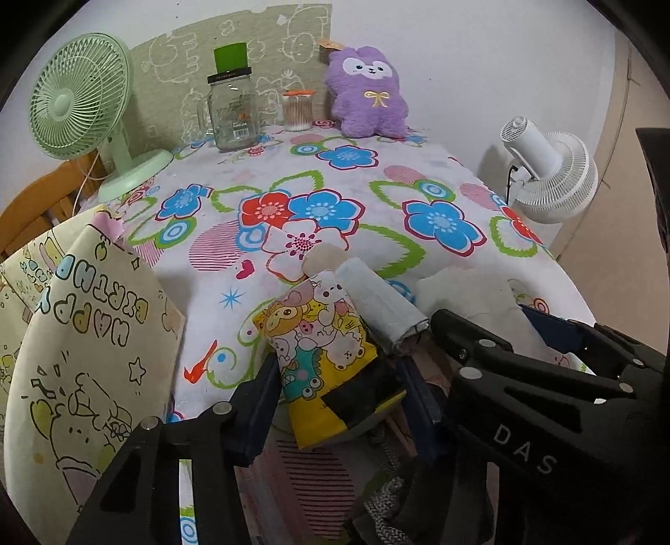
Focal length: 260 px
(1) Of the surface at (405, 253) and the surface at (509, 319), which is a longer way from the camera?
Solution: As for the surface at (405, 253) and the surface at (509, 319), the farther away is the surface at (405, 253).
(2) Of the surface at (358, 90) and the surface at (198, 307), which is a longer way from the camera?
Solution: As for the surface at (358, 90) and the surface at (198, 307), the farther away is the surface at (358, 90).
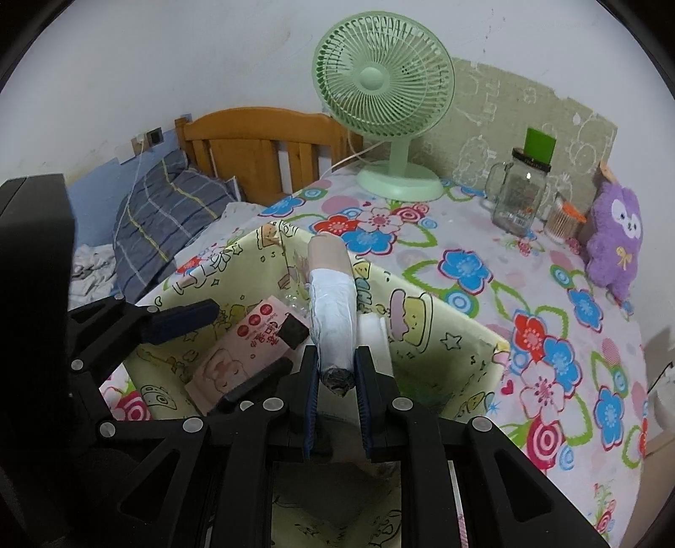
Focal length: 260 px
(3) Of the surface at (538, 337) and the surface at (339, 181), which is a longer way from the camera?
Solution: As for the surface at (538, 337) and the surface at (339, 181), the farther away is the surface at (339, 181).
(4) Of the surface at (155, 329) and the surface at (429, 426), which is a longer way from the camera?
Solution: As for the surface at (155, 329) and the surface at (429, 426), the farther away is the surface at (155, 329).
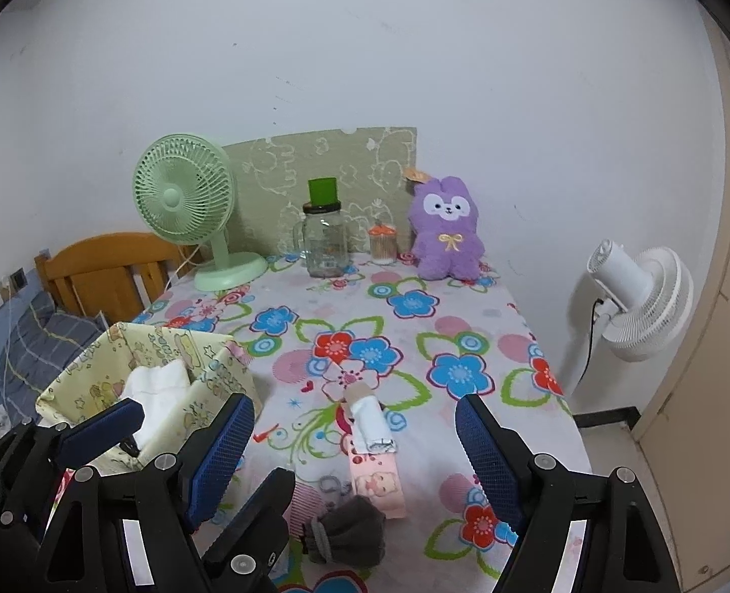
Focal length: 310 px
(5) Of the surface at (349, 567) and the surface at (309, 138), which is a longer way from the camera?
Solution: As for the surface at (349, 567) and the surface at (309, 138), the farther away is the surface at (309, 138).
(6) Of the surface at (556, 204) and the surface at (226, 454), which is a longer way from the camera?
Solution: As for the surface at (556, 204) and the surface at (226, 454), the farther away is the surface at (556, 204).
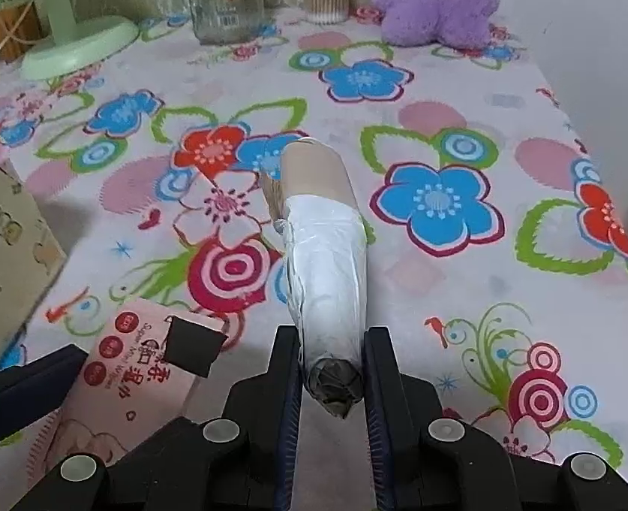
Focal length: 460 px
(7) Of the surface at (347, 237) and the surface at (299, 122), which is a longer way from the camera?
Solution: As for the surface at (347, 237) and the surface at (299, 122), the farther away is the surface at (299, 122).
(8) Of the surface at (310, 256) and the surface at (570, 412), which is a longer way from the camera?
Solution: As for the surface at (310, 256) and the surface at (570, 412), the farther away is the surface at (570, 412).
